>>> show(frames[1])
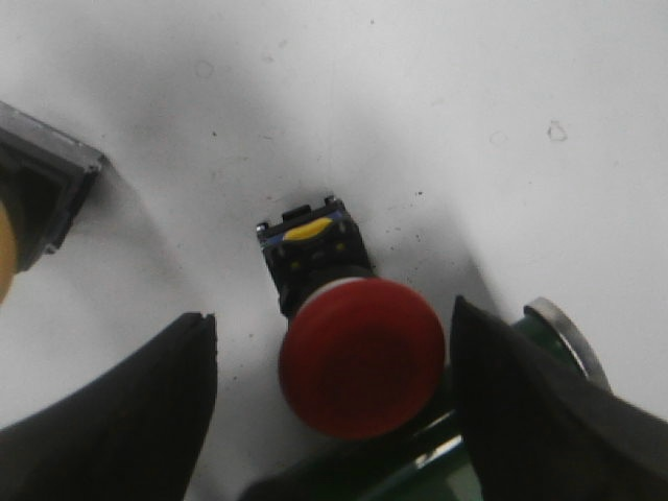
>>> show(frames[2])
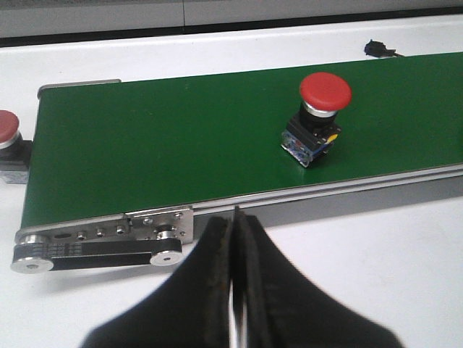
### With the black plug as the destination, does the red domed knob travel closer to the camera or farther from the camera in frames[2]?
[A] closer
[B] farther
B

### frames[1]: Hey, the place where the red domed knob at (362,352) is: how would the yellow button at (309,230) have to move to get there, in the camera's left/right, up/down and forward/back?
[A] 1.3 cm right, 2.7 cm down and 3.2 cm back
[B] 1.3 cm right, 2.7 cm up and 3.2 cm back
A

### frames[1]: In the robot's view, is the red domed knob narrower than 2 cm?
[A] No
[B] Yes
A

